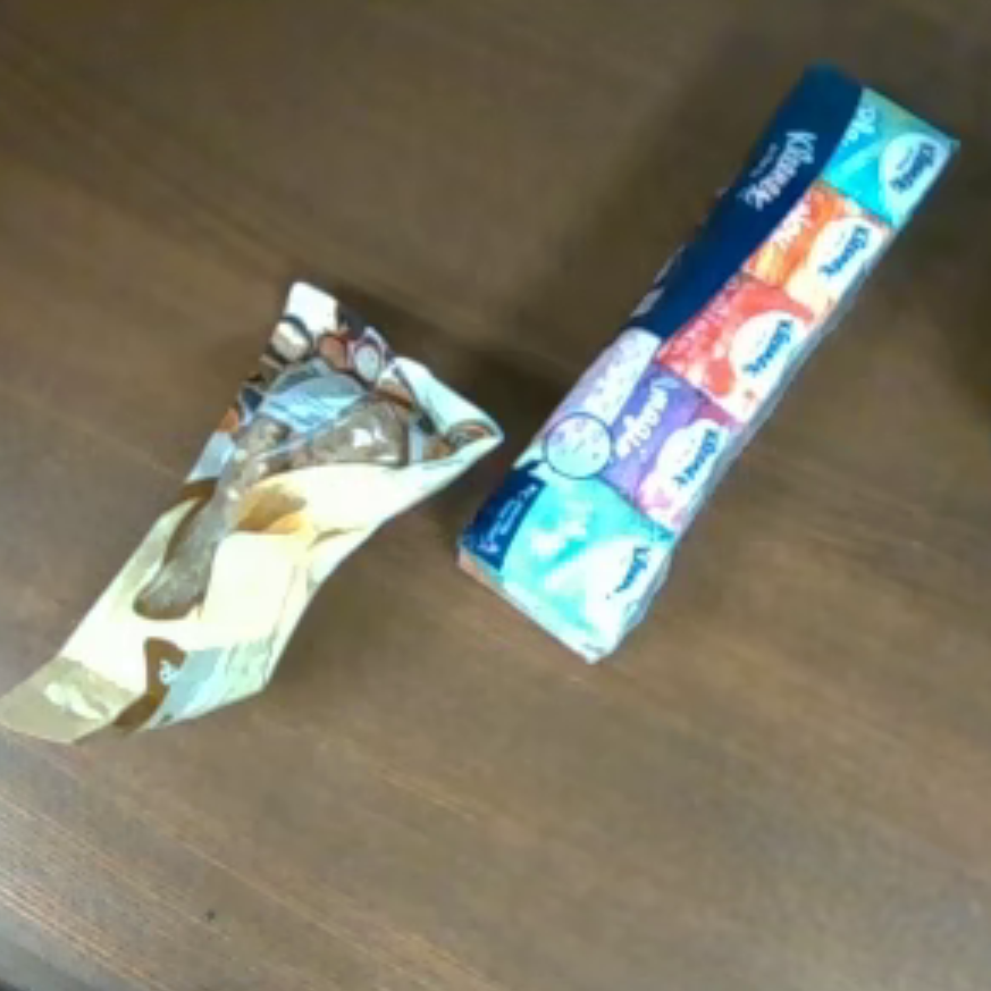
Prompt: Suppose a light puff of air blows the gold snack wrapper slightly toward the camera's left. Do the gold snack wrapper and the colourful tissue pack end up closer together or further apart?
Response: further apart

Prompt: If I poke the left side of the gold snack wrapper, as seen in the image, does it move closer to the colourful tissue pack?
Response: yes

